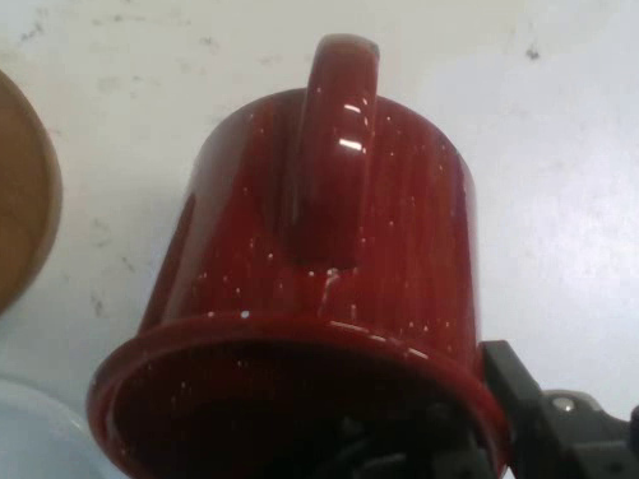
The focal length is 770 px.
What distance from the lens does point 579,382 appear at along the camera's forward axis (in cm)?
36.8

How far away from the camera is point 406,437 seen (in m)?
0.137

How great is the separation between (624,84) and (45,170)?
0.279 metres

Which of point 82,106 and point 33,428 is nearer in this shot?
point 33,428

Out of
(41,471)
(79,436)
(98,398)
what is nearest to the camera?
(98,398)

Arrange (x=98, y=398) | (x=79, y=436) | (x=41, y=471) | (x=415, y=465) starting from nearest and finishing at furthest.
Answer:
(x=415, y=465) < (x=98, y=398) < (x=79, y=436) < (x=41, y=471)

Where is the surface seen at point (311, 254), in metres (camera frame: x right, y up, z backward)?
(-0.001, -0.003, -0.141)

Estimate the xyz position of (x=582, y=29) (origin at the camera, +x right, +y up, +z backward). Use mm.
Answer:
(128, 102, -378)

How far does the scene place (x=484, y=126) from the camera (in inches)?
14.80

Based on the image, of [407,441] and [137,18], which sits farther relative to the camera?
[137,18]

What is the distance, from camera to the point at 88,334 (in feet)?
1.227

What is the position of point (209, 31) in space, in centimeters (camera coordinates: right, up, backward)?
(-5.4, 10.2, -38.3)

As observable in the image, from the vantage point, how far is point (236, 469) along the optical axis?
200 millimetres

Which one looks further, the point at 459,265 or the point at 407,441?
the point at 459,265

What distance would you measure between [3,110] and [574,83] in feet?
0.894

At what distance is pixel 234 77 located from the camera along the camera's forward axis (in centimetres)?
38.1

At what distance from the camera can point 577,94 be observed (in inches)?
14.80

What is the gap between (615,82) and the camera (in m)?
0.376

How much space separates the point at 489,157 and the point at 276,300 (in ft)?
0.855

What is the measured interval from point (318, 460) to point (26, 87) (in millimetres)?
313

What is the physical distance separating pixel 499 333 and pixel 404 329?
9.53 inches

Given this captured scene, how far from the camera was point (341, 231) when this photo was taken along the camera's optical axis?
5.52 inches

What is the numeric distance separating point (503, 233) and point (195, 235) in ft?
0.788
